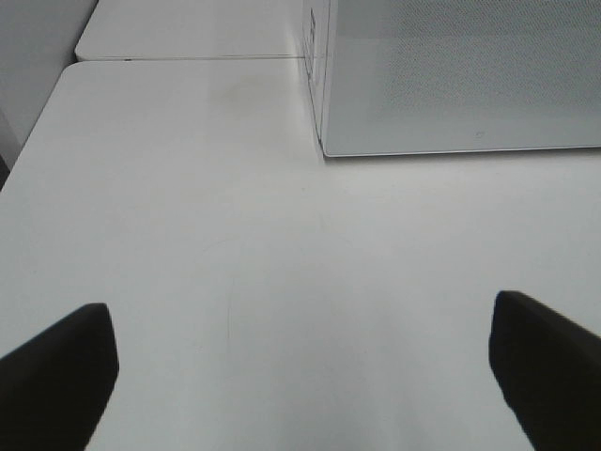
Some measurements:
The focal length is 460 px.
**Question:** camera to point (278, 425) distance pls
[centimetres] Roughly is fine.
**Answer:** Around 35cm.

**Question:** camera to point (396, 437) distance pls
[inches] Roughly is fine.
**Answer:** Around 13in.

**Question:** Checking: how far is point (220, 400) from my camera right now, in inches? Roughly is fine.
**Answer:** Around 14in.

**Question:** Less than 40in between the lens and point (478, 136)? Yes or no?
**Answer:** Yes.

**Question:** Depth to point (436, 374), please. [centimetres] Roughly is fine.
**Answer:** Around 37cm.

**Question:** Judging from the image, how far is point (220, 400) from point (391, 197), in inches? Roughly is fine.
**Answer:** Around 11in.

